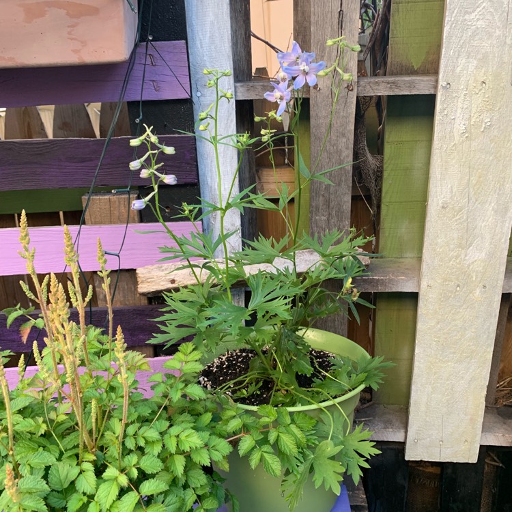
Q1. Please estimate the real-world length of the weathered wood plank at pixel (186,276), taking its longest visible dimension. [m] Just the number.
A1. 0.41

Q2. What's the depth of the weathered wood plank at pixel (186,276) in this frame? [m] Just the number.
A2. 1.31

